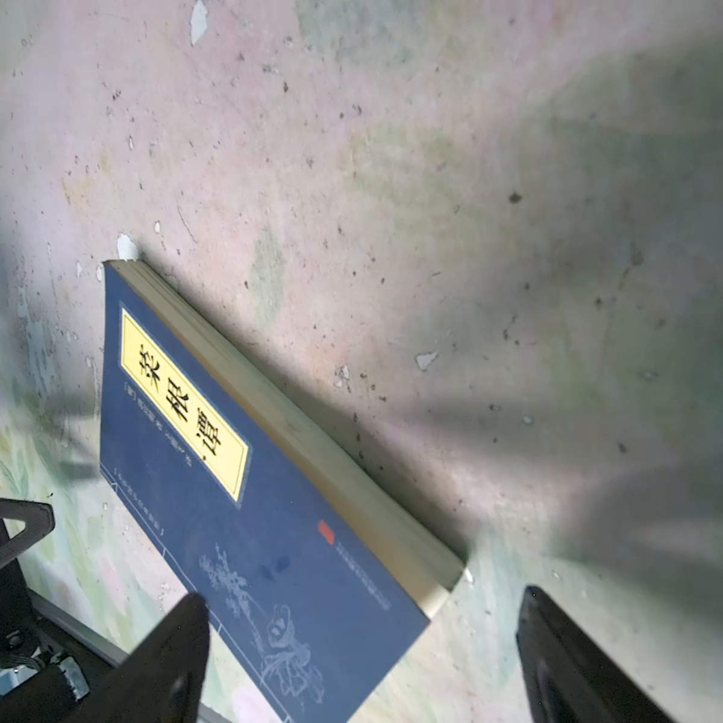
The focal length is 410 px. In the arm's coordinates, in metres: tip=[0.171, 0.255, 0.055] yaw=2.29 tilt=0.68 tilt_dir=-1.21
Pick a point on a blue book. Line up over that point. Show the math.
Blue book: pixel (325, 578)
Spot straight below the gripper: (398, 561)
Offset right in the image ≈ -0.024 m
Offset up in the image ≈ -0.015 m
Image right, in the arm's axes = (cos(yaw), sin(yaw)) = (cos(2.29), sin(2.29)) = (-0.659, 0.752)
Image up, in the arm's axes = (-sin(yaw), cos(yaw)) = (-0.752, -0.659)
Move = offset right × image right + offset up × image up = -0.024 × (-0.659, 0.752) + (-0.015) × (-0.752, -0.659) = (0.027, -0.008) m
New position = tip + move = (0.171, 0.255) + (0.027, -0.008) = (0.198, 0.247) m
Distance to move = √(0.027² + (-0.008)²) = 0.028 m
Lined up to begin with (within 0.02 m)? 0.028 ≥ 0.02, so no
